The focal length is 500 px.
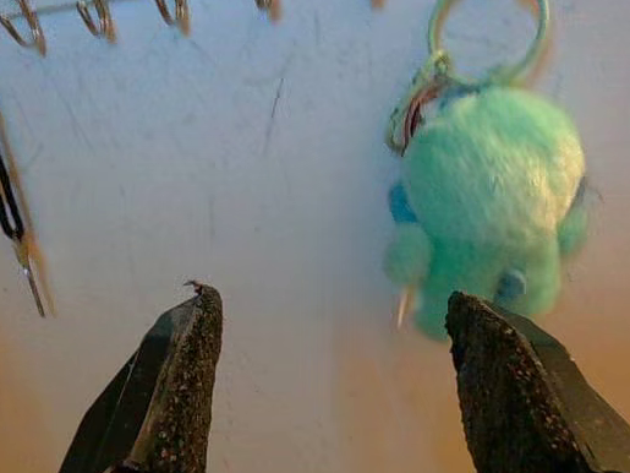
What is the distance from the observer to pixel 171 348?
0.084 m

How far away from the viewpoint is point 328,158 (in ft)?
0.722

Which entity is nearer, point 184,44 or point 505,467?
point 505,467

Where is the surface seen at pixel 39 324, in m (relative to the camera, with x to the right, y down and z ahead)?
(-0.154, 0.049, 0.268)

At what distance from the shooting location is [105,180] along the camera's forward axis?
242mm

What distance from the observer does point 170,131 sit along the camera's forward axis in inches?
9.12

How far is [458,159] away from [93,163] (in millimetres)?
172

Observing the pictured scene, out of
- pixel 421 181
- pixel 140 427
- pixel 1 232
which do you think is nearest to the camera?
pixel 140 427

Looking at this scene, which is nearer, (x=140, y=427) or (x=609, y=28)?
(x=140, y=427)

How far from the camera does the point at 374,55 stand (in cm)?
20.8

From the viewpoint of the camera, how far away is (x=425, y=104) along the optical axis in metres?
0.203

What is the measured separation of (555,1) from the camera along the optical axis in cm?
19.0

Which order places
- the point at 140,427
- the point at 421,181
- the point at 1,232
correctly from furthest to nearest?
1. the point at 1,232
2. the point at 421,181
3. the point at 140,427

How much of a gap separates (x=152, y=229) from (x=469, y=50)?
0.537ft

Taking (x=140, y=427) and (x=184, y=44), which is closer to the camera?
(x=140, y=427)

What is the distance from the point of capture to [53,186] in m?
0.247

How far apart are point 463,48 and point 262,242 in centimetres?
11.8

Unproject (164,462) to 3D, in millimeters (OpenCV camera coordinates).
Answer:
(-22, 33, 71)

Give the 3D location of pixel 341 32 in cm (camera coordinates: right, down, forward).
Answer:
(1.1, -8.4, 20.8)

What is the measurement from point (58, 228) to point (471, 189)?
0.203 metres

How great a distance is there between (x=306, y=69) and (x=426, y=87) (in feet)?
0.167

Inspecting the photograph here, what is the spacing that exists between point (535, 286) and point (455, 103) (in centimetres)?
7.3

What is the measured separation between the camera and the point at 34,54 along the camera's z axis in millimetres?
234
